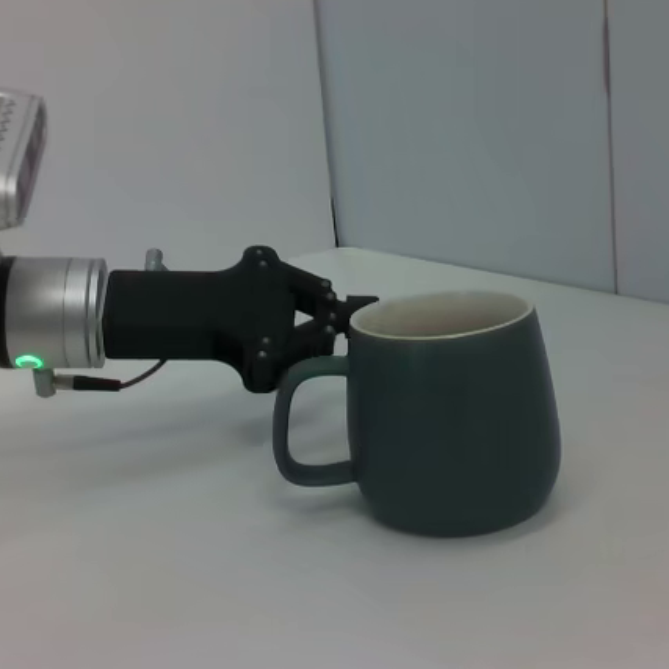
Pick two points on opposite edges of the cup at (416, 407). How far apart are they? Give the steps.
True size: about 11.4 cm
Endpoints: (416, 295), (416, 535)
Size in the image = 535 - 295 = 240 px
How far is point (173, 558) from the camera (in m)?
0.409
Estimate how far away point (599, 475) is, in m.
0.446
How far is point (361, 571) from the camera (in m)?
0.383
